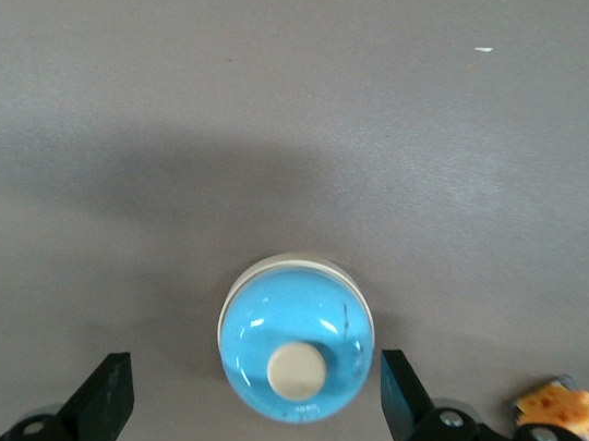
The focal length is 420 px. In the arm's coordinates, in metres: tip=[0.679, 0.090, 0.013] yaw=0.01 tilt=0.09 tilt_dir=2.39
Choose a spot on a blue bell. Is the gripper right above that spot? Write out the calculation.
Blue bell: pixel (295, 337)
Going straight down, the gripper lands at: (256, 358)
Gap right in the image ≈ 0.016 m
Gap up in the image ≈ 0.014 m
Image right, in the arm's axes = (cos(yaw), sin(yaw)) = (cos(0.01), sin(0.01)) = (1.000, 0.010)
Image up, in the arm's axes = (-sin(yaw), cos(yaw)) = (-0.010, 1.000)
Move = gap right · image right + gap up · image up = 0.016 · (1.000, 0.010) + 0.014 · (-0.010, 1.000) = (0.016, 0.014) m
Goal = tip + move = (0.679, 0.090) + (0.016, 0.014) = (0.695, 0.104) m
Distance to move = √(0.016² + 0.014²) = 0.021 m
Lined up (within 0.02 m)? 0.021 ≥ 0.02, so no
